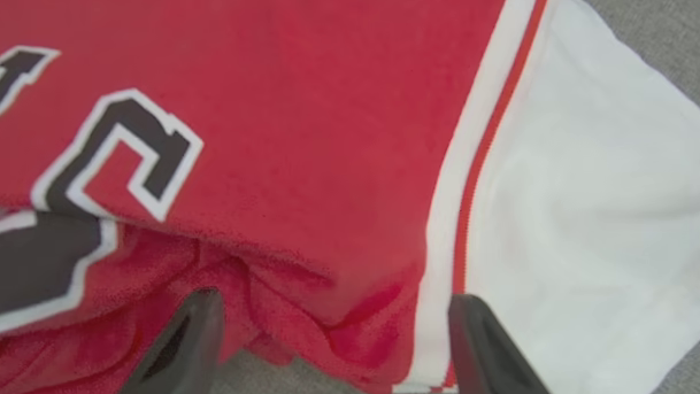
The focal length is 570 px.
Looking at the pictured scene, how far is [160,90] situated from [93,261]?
0.038 metres

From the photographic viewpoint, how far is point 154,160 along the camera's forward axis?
104 millimetres

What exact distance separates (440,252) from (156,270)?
2.73 inches

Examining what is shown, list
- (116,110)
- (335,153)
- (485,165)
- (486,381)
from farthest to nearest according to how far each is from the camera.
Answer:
(485,165) → (335,153) → (116,110) → (486,381)

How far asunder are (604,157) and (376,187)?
3.67 inches

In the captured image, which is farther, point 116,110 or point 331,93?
point 331,93

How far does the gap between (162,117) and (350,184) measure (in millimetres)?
42

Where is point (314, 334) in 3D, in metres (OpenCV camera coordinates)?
(-0.008, 0.032, 0.126)

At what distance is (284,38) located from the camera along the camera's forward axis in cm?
13.8

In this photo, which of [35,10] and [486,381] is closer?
[486,381]

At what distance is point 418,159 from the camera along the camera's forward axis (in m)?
0.143

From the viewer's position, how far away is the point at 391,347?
0.128m

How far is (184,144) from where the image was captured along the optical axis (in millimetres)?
109

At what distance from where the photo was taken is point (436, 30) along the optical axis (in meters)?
0.155

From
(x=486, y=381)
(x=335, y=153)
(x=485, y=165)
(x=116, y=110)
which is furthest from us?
(x=485, y=165)

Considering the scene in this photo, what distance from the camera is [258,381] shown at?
15.3 cm

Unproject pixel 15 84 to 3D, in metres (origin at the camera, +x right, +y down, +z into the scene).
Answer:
(-0.068, -0.023, 0.111)

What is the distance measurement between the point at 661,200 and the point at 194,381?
161 millimetres

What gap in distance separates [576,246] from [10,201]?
5.96 inches

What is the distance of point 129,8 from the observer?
0.435 feet

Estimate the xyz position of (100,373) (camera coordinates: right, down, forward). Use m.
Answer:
(-0.059, 0.042, 0.125)

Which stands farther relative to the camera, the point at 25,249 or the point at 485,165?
the point at 485,165

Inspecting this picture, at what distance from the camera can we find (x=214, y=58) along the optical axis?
0.417ft
